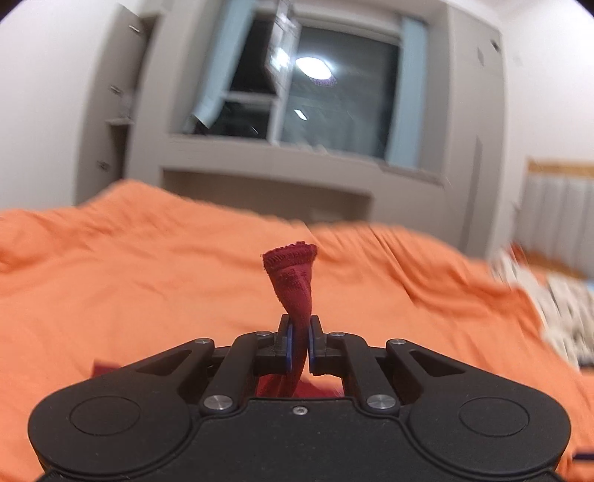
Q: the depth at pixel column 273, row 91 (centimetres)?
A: 193 cm.
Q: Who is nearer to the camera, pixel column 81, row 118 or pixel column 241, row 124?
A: Pixel column 81, row 118.
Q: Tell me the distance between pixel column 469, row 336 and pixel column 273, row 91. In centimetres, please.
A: 214 cm.
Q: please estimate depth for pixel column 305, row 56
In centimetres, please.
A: 206 cm.
